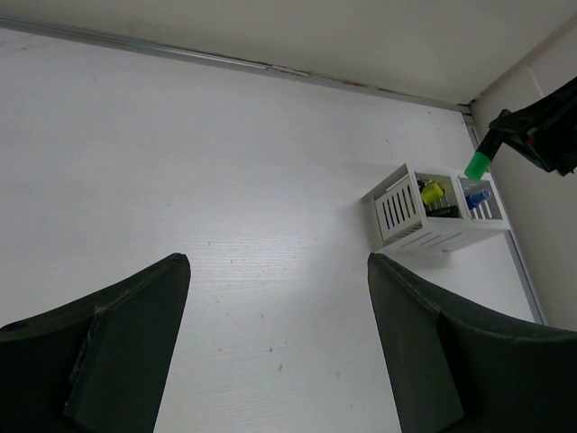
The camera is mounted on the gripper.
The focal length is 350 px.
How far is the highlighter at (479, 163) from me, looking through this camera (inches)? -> 18.2in
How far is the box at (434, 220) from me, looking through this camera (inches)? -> 20.3in
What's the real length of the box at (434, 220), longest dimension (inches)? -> 8.8in
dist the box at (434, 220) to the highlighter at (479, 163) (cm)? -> 10.0cm
